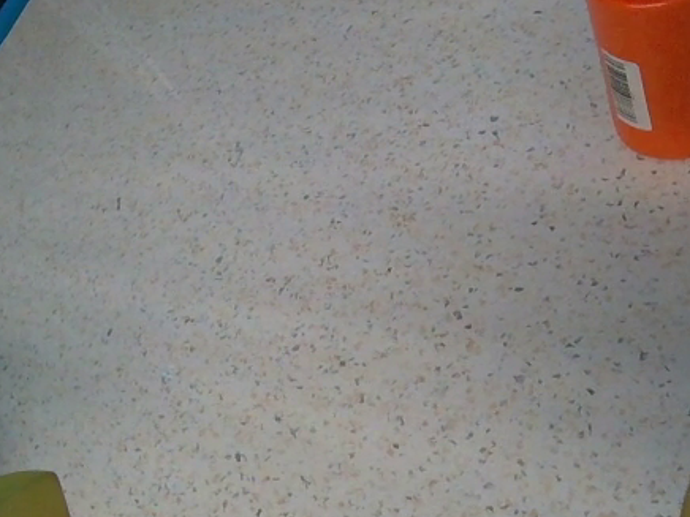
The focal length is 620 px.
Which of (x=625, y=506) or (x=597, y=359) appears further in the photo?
(x=597, y=359)

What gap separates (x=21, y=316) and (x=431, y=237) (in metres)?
0.30

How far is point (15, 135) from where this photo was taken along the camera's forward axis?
57.1 centimetres

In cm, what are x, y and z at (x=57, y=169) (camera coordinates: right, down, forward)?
(-23.0, -7.1, 50.2)

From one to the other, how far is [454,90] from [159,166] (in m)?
0.22

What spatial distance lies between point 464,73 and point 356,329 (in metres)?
0.15

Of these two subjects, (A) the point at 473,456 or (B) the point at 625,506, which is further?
(A) the point at 473,456

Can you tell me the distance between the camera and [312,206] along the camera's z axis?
1.131 feet

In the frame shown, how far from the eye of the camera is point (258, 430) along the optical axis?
11.58 inches

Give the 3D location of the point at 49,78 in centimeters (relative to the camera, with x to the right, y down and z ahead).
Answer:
(-27.7, -16.9, 59.1)

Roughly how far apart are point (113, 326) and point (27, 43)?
0.43 meters

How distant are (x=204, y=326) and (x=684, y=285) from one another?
0.24m

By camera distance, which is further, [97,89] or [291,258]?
[97,89]

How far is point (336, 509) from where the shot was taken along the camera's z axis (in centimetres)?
25.6

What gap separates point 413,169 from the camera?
1.053ft

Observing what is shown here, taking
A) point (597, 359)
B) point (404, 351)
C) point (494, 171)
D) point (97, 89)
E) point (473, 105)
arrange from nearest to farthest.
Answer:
point (597, 359)
point (404, 351)
point (494, 171)
point (473, 105)
point (97, 89)

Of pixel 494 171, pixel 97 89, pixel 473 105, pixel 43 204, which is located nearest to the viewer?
pixel 494 171

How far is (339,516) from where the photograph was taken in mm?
255

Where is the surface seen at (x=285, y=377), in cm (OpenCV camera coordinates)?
(-2.9, 5.8, 30.1)

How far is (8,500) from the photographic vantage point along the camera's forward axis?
0.262 ft

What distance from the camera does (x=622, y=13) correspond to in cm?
19.4

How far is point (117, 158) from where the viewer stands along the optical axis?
466 mm

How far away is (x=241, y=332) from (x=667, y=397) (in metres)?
0.20
